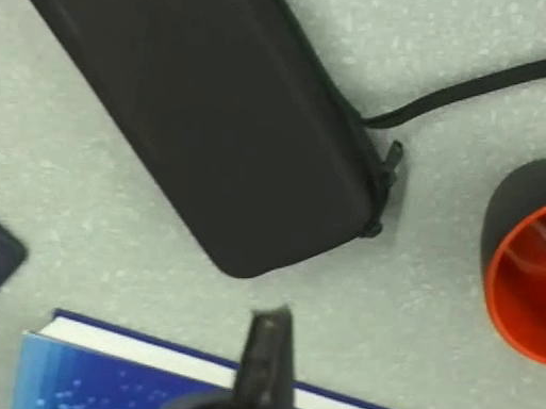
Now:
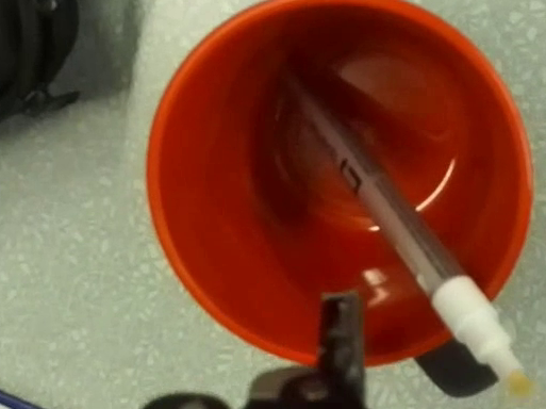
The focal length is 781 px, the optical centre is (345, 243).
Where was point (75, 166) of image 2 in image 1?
[364, 249]
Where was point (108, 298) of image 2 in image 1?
[383, 324]
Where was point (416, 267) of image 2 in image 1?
out of view
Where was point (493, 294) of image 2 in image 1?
out of view
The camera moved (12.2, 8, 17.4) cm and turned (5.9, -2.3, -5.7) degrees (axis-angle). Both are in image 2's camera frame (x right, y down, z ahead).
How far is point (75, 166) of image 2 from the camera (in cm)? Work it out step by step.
In image 1: (364, 249)
Lens distortion: small
With the camera's turn undone = (364, 249) rotated by (-5.9, 2.3, 5.7) degrees = (391, 333)
Shift in x = 391 - 75 = 316 px
Pixels from centre = 391 - 345 = 46 px
Depth = (focal length × move right - pixels from centre × move ahead) / shift = (781 × 12.2 - 46 × 17.4) / 316 = (9528.2 - 800.4) / 316 = 8727.8 / 316 = 27.6 cm
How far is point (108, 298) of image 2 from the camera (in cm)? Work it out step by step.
In image 1: (383, 324)
Lens distortion: small
With the camera's turn undone = (383, 324) rotated by (-5.9, 2.3, 5.7) degrees = (403, 412)
Shift in x = 403 - 108 = 295 px
Pixels from centre = 403 - 345 = 58 px
Depth = (focal length × move right - pixels from centre × move ahead) / shift = (781 × 12.2 - 58 × 17.4) / 295 = (9528.2 - 1009.2) / 295 = 8519 / 295 = 28.9 cm
